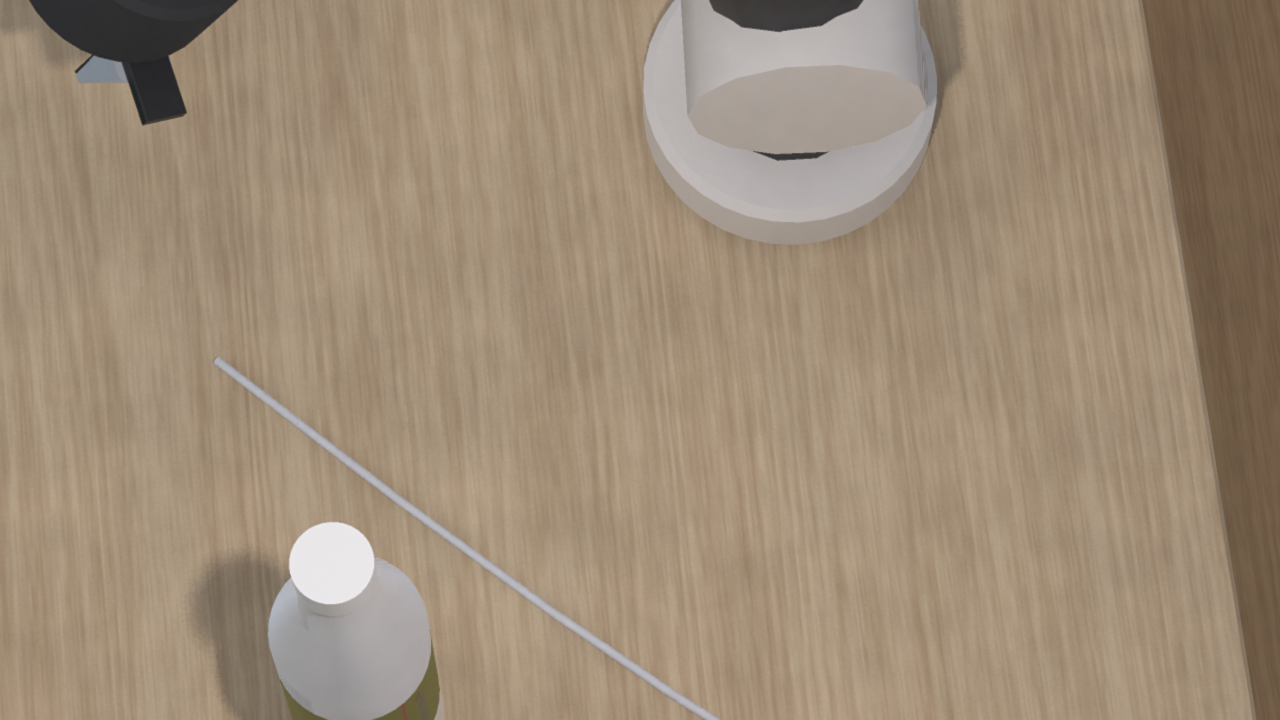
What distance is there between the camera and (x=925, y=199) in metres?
1.788

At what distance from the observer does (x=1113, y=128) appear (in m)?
1.798

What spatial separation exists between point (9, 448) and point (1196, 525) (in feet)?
1.609

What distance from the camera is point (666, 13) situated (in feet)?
5.840

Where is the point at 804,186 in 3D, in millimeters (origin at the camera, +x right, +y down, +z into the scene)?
(68, -72, 1752)

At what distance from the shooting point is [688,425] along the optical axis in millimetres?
1756

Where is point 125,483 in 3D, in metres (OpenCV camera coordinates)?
(-0.212, 0.051, 1.748)

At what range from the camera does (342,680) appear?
1.562 m

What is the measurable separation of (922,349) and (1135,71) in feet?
0.512

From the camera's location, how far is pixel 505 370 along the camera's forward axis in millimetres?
1763

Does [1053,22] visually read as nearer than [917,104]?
No

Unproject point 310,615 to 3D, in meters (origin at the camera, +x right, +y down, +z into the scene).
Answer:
(-0.118, 0.092, 1.521)

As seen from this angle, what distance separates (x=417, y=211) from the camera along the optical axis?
178.6 centimetres

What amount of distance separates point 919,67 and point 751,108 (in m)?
0.067

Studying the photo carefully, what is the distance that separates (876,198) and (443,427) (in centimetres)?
20.3

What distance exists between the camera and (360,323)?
1.770 metres

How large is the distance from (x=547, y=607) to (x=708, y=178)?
190mm

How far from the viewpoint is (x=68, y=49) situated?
1808 mm

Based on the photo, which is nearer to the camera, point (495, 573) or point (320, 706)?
point (320, 706)

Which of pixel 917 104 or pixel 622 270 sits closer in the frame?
pixel 917 104

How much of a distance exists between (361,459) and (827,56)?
0.277 meters
